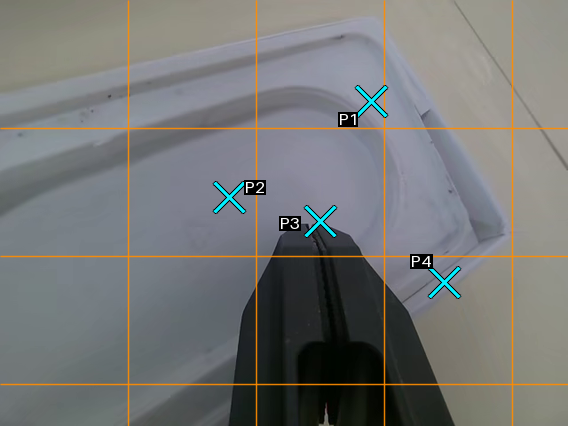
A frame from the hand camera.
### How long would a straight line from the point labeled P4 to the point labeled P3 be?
Looks like 1.9 inches.

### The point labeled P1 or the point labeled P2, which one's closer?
The point labeled P2 is nearer.

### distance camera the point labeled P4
4.5 inches or so.

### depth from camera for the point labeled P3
The camera is 4.2 inches from the point labeled P3.

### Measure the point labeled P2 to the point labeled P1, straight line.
It's about 2.7 inches.

